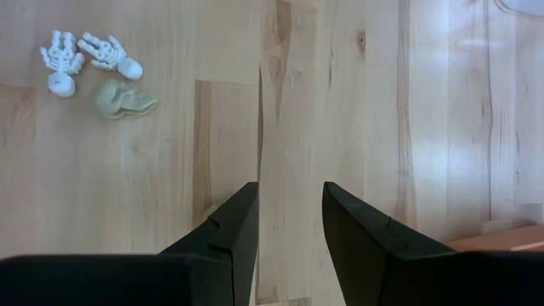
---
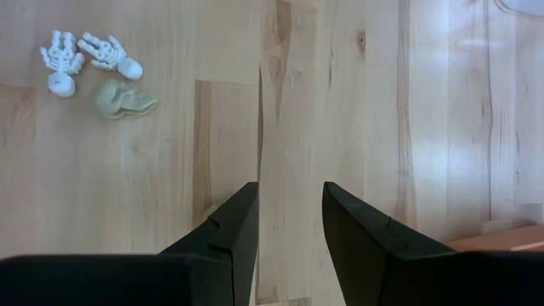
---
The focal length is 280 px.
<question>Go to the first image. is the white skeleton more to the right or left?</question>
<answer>left</answer>
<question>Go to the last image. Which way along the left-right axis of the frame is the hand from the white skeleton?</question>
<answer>right</answer>
